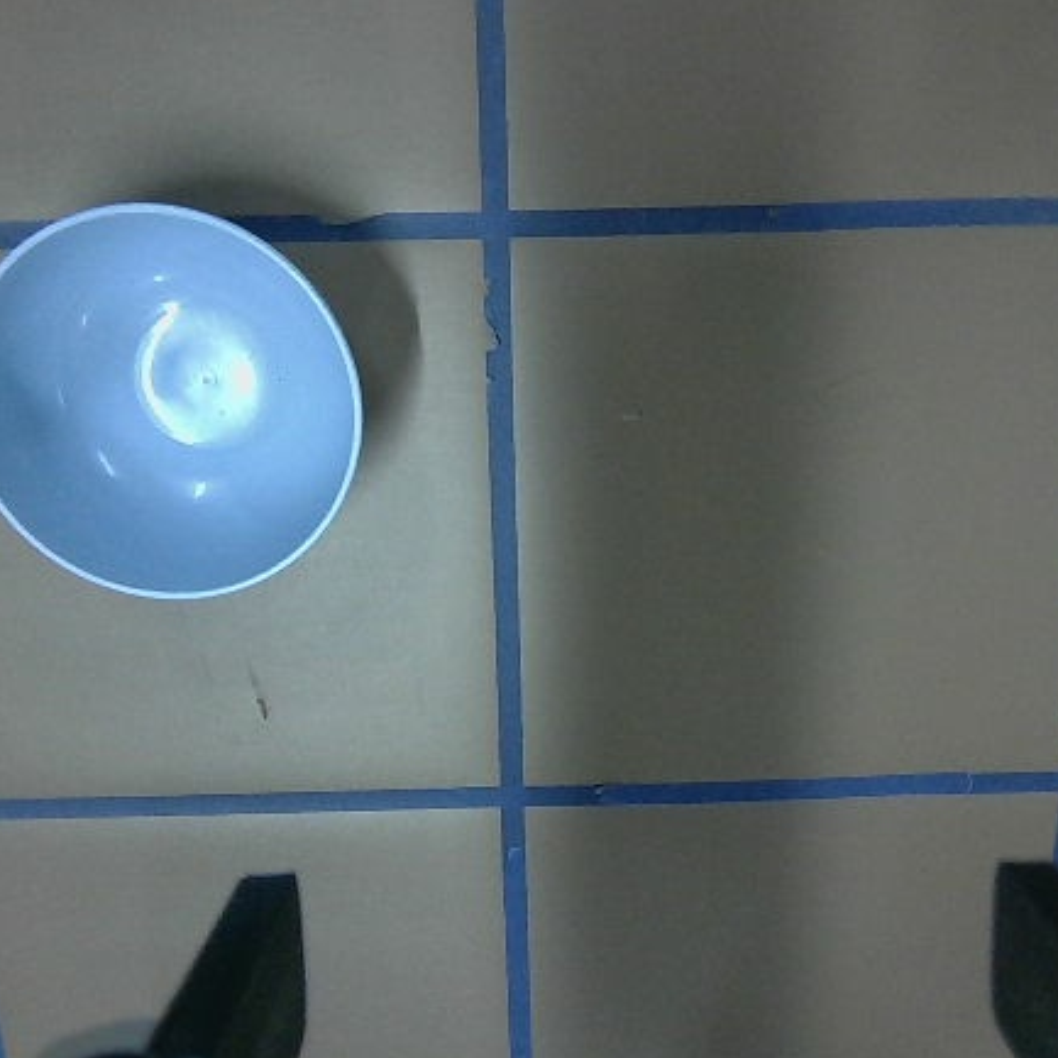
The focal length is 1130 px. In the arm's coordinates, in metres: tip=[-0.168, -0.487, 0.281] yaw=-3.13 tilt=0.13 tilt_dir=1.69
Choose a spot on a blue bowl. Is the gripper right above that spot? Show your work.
Blue bowl: at (157, 382)
Spot straight below the gripper: (577, 456)
Error right in the image ≈ -0.160 m
Error up in the image ≈ 0.033 m
Image right, in the arm's axes = (cos(yaw), sin(yaw)) = (cos(-3.13), sin(-3.13)) = (-1.000, -0.012)
Image up, in the arm's axes = (-sin(yaw), cos(yaw)) = (0.012, -1.000)
Move = error right × image right + error up × image up = -0.160 × (-1.000, -0.012) + 0.033 × (0.012, -1.000) = (0.160, -0.031) m
Goal = tip + move = (-0.168, -0.487) + (0.160, -0.031) = (-0.008, -0.518) m
Length of the move = √(0.160² + (-0.031)²) = 0.163 m
Lined up (within 0.02 m)? 0.163 ≥ 0.02, so no
